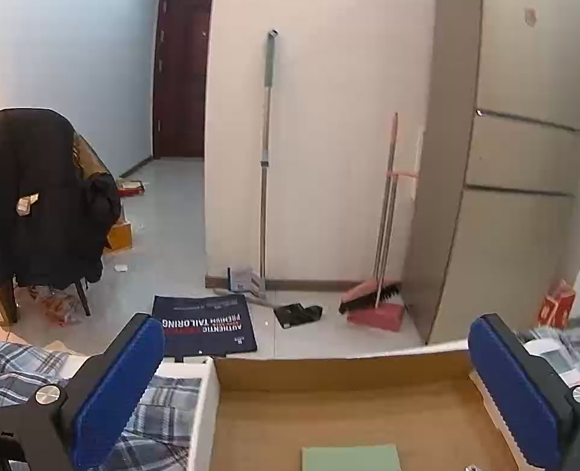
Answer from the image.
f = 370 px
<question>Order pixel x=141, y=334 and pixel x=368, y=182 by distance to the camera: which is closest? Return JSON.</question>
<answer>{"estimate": "pixel x=141, y=334"}</answer>
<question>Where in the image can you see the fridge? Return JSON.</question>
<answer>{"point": [516, 104]}</answer>
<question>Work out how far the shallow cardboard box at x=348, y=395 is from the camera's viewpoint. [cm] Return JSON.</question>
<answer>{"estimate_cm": 29.1}</answer>
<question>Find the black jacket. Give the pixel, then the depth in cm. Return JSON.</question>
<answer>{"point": [30, 194], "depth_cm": 106.2}</answer>
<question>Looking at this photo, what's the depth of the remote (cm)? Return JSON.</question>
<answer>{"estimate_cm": null}</answer>
